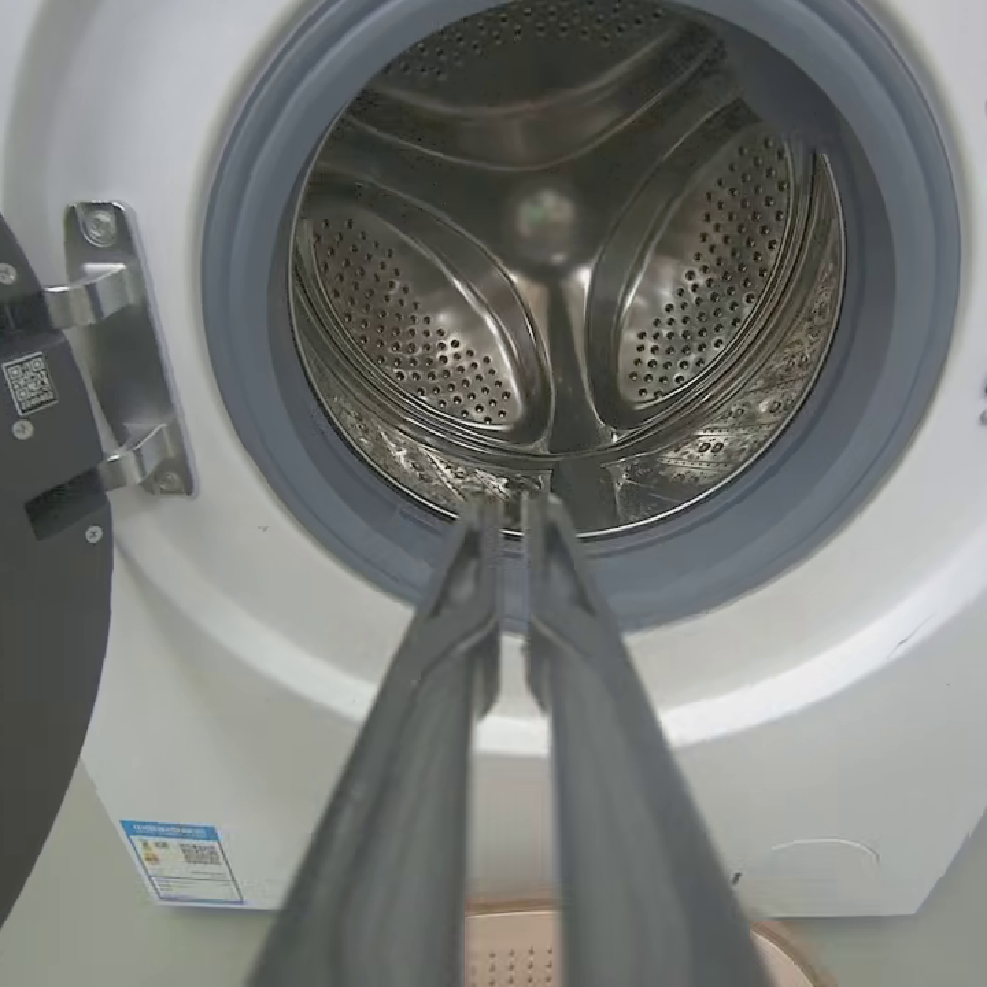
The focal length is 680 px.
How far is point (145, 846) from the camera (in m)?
0.48
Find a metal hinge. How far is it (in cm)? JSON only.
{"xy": [100, 313], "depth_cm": 27.8}
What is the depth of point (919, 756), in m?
0.42
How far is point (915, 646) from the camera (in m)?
0.37
